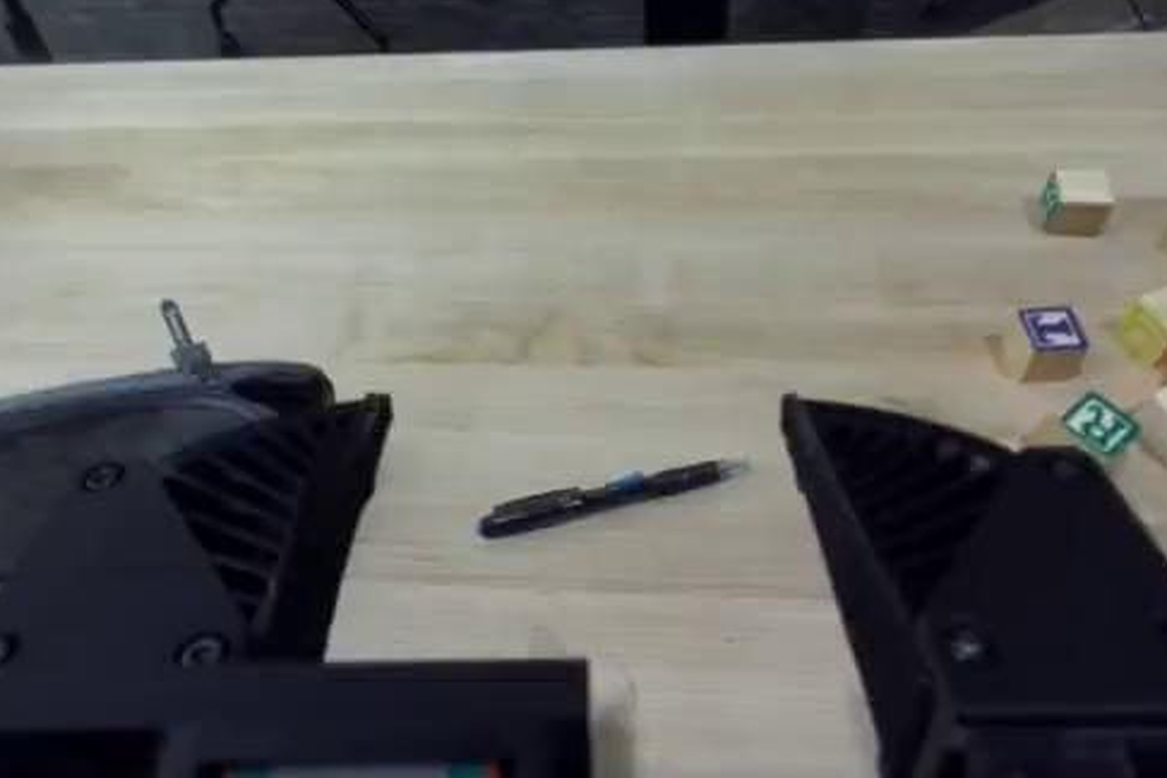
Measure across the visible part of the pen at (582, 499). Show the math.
True size ≈ 14.2 cm
Edges: (478, 526), (739, 461)
Apparent size = sqrt((739 - 478)^2 + (526 - 461)^2) = 269 px
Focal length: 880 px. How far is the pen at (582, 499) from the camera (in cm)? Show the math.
Depth = focal length * true size / apparent size = 880 * 14.2 / 269 = 46.5 cm
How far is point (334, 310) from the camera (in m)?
0.56
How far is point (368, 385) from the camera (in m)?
0.53
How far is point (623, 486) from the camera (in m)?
0.46
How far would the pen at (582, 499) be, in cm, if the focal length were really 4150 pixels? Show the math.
Depth = focal length * true size / apparent size = 4150 * 14.2 / 269 = 219.1 cm
